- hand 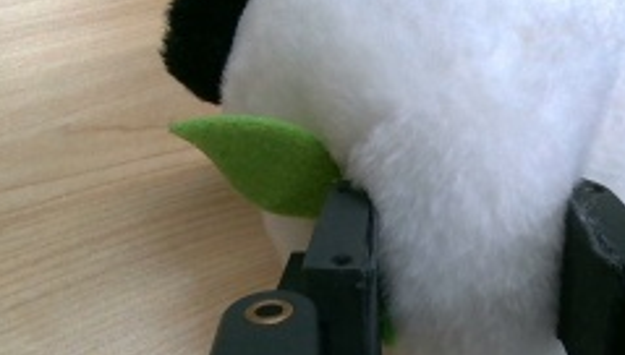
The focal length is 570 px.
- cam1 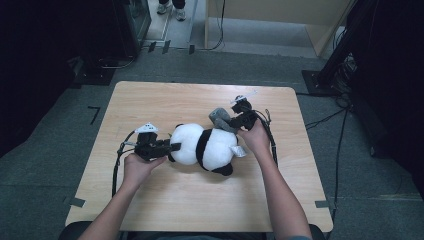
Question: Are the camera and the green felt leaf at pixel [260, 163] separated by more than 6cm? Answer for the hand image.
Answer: Yes.

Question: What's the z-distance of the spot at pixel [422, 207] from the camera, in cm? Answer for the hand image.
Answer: 8.9

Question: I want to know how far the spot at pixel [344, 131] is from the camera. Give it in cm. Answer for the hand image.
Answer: 9.8

